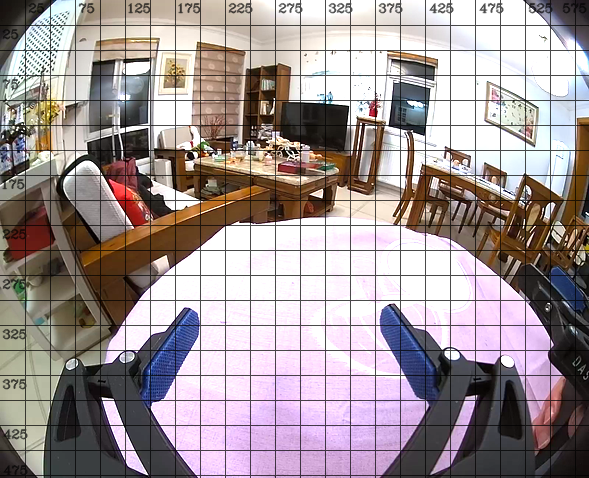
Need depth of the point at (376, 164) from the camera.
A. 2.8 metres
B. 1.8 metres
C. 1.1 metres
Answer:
A
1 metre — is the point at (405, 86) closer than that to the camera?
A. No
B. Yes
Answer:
A
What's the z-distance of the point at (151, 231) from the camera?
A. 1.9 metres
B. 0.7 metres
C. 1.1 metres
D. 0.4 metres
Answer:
B
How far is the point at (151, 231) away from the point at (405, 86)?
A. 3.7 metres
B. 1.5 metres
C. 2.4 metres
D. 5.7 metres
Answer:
A
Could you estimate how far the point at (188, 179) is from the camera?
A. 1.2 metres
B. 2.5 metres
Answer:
B
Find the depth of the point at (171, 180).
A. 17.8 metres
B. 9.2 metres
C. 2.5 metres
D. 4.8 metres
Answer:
C
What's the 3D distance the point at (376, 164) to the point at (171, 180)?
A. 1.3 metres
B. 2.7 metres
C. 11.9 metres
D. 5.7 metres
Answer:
B
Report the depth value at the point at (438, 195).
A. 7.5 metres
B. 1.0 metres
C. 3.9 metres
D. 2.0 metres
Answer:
D
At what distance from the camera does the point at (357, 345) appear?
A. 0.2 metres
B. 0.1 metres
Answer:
A
